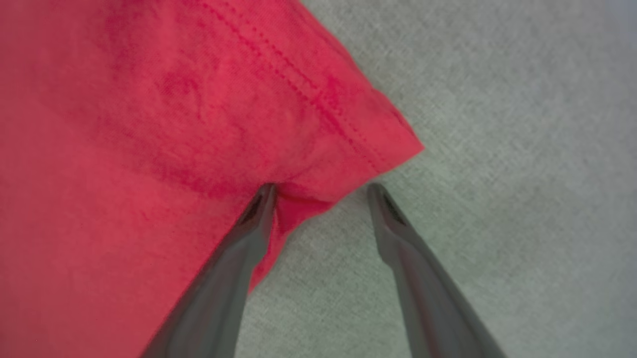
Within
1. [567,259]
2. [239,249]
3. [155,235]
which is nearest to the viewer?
[239,249]

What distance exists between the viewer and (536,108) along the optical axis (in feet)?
0.300

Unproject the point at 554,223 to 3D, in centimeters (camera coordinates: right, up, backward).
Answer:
(11.0, -2.1, -10.8)

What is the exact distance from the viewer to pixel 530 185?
0.100 m

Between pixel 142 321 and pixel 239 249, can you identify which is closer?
pixel 239 249

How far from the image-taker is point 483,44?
0.082 metres

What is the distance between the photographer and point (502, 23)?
8.1cm

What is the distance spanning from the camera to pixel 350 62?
7.7cm

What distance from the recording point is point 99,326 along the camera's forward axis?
0.328 ft

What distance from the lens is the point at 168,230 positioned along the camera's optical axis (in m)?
0.090

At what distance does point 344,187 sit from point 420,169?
2.9cm

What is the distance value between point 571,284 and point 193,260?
0.191m

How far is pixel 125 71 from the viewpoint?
7.5 cm

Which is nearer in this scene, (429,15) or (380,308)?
(429,15)

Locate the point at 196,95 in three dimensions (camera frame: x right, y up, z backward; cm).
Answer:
(-3.9, 2.7, -7.8)

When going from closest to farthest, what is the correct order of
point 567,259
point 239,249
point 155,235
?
point 239,249 → point 155,235 → point 567,259

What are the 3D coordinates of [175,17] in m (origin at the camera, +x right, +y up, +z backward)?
(-0.043, 0.049, -0.072)

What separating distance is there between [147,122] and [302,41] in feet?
0.187

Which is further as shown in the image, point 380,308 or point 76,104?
point 380,308

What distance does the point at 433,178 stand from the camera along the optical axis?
0.303 ft

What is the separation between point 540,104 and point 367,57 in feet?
0.241

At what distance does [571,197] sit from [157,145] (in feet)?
0.570

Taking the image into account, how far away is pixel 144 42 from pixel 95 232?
7.1cm
